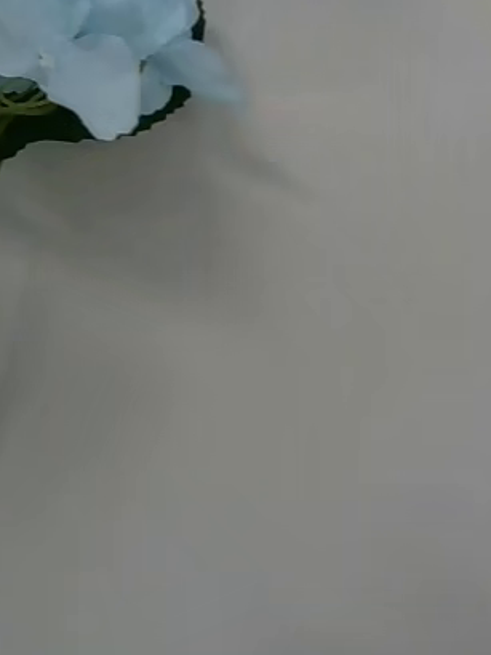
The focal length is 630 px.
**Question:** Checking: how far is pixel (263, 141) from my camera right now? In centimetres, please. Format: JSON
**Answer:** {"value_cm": 26.1}

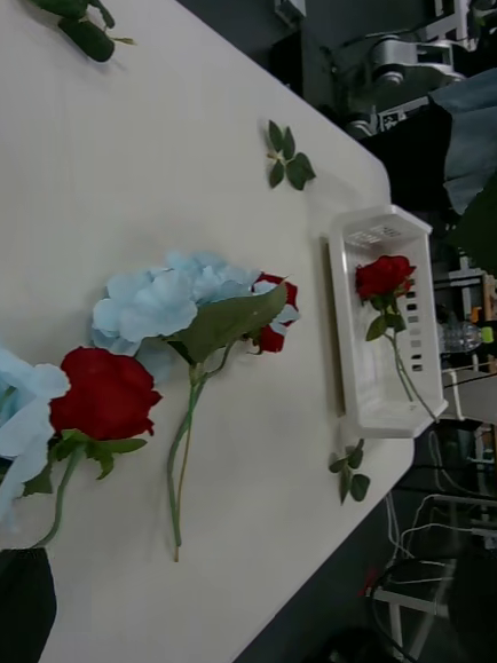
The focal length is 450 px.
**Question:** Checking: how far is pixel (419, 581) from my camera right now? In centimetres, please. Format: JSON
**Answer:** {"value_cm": 276.9}

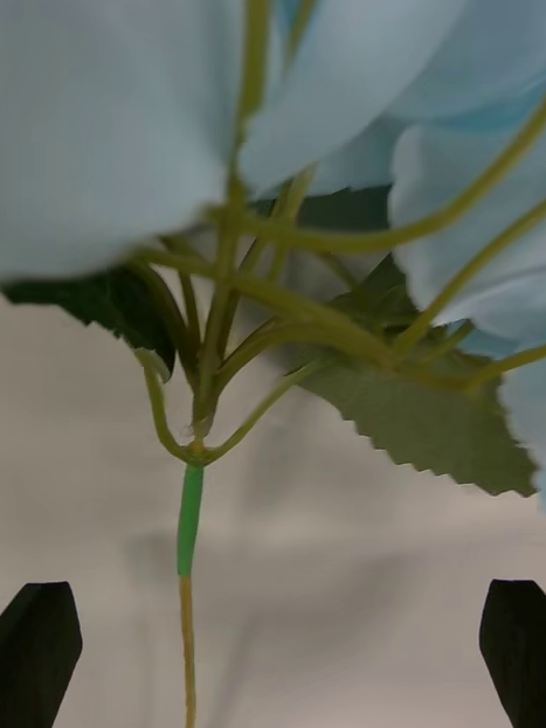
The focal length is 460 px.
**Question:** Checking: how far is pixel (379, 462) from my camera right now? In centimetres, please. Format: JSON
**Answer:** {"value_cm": 11.9}

